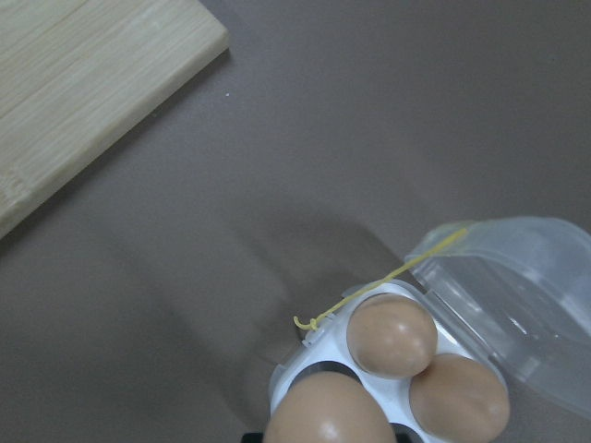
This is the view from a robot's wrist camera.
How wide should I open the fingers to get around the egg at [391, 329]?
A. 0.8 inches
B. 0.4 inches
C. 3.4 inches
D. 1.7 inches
D.
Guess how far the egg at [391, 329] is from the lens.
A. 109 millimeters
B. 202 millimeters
B.
